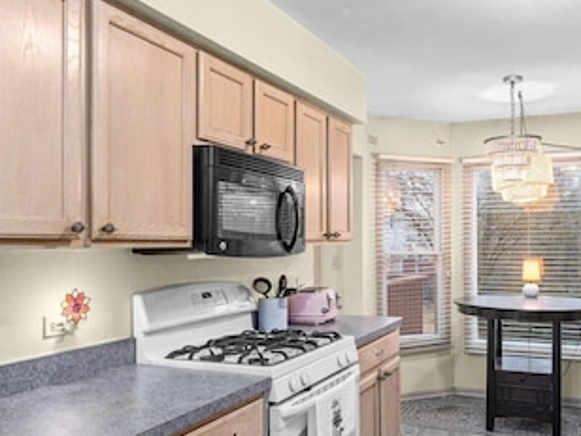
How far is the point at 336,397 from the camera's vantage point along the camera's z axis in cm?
236

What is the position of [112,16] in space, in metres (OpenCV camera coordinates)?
(-0.55, -0.64, 1.93)

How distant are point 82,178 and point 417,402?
3.73m

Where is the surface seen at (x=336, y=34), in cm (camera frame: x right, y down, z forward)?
(26, -98, 309)

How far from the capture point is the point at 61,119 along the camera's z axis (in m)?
1.72

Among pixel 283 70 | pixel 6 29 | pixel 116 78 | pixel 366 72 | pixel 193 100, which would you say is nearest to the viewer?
pixel 6 29

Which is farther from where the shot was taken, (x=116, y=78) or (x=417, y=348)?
(x=417, y=348)

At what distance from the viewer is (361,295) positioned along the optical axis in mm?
4601

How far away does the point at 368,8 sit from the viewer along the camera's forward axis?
272 cm

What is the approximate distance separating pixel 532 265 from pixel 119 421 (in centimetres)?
358

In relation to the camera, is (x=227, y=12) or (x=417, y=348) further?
(x=417, y=348)

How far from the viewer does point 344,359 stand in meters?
2.51

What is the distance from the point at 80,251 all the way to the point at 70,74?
68 centimetres

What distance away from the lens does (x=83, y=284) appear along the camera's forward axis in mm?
2172

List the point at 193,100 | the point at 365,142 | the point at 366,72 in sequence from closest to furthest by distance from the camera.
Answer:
the point at 193,100 < the point at 366,72 < the point at 365,142

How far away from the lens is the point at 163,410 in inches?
64.7

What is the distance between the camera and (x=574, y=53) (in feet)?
10.3

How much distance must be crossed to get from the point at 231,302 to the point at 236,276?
0.85 ft

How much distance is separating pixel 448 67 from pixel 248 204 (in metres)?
1.83

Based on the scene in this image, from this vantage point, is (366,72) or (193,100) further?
(366,72)

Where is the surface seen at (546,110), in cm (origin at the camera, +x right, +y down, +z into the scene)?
(209, -88, 444)

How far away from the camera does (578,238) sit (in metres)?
4.52

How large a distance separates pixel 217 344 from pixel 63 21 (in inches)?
54.0
